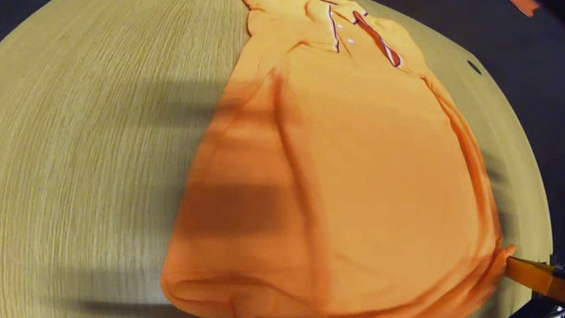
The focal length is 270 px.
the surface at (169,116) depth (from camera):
18 cm
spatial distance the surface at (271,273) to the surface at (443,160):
24 cm
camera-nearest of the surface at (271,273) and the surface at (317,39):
the surface at (271,273)
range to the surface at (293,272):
15 cm
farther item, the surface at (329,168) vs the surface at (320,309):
the surface at (329,168)
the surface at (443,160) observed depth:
26 cm
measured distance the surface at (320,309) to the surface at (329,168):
12 cm
